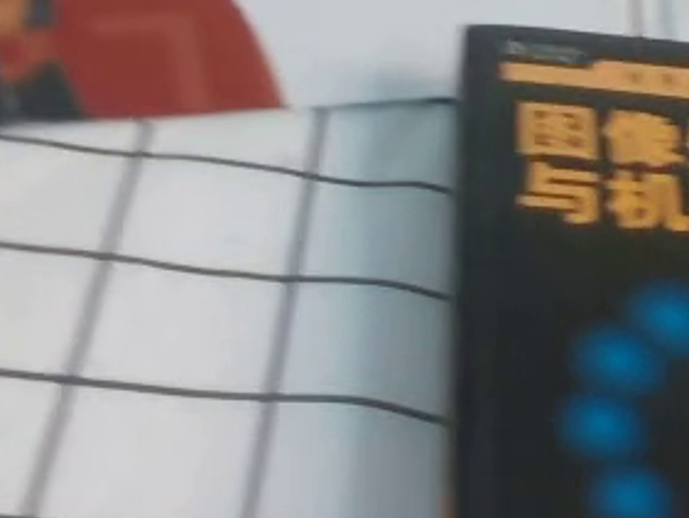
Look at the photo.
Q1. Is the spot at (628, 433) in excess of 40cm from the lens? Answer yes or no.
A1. no

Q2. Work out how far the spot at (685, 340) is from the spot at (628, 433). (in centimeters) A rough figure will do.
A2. Looks like 3cm.

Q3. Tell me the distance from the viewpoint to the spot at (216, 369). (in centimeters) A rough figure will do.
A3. About 38cm from the camera.

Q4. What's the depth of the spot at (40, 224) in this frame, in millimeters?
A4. 407mm.

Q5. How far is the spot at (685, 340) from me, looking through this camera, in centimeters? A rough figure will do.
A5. Depth: 35cm.

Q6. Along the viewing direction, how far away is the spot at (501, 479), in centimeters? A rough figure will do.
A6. 32cm or so.

